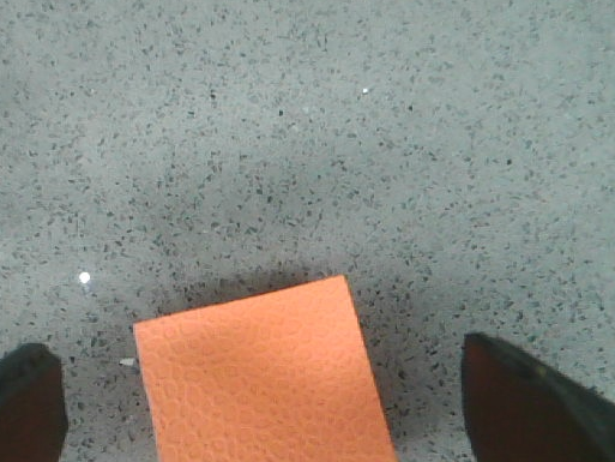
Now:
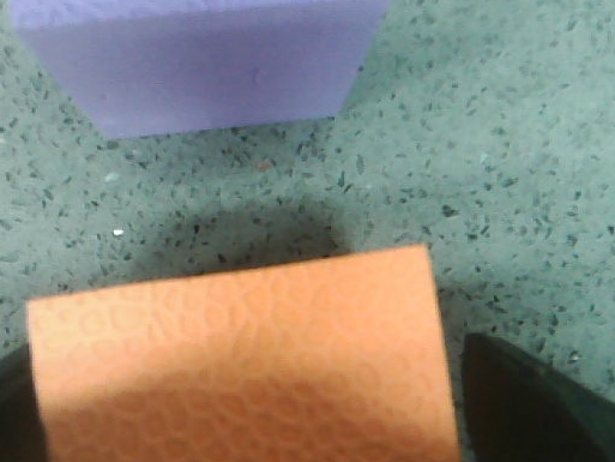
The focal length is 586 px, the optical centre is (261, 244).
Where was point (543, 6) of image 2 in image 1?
[34, 208]
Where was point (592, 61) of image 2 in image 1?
[67, 243]
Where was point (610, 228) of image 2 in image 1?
[73, 359]
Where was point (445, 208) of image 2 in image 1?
out of view
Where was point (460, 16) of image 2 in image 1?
out of view
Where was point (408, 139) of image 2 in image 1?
out of view
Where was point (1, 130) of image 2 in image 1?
out of view
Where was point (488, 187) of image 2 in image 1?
out of view
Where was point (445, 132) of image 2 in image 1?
out of view
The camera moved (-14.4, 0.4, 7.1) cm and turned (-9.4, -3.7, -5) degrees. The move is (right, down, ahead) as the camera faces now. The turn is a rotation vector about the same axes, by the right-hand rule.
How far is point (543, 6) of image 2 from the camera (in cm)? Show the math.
In image 1: (34, 208)
Lens distortion: small
With the camera's turn undone = (34, 208) rotated by (9.4, 3.7, 5) degrees = (79, 93)
Disparity in x = 79 - 543 = -464 px
Pixels from centre = 79 - 261 = -182 px
Depth = (focal length * move right - pixels from centre * move ahead) / disparity = (586 * (-14.4) - (-182) * 7.1) / (-464) = (-8438.4 - (-1292.2)) / (-464) = -7146.2 / (-464) = 15.4 cm
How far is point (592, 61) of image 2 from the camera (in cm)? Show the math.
In image 1: (67, 243)
Lens distortion: small
With the camera's turn undone = (67, 243) rotated by (9.4, 3.7, 5) degrees = (110, 132)
Disparity in x = 110 - 592 = -482 px
Pixels from centre = 110 - 261 = -151 px
Depth = (focal length * move right - pixels from centre * move ahead) / disparity = (586 * (-14.4) - (-151) * 7.1) / (-482) = (-8438.4 - (-1072.1)) / (-482) = -7366.3 / (-482) = 15.3 cm
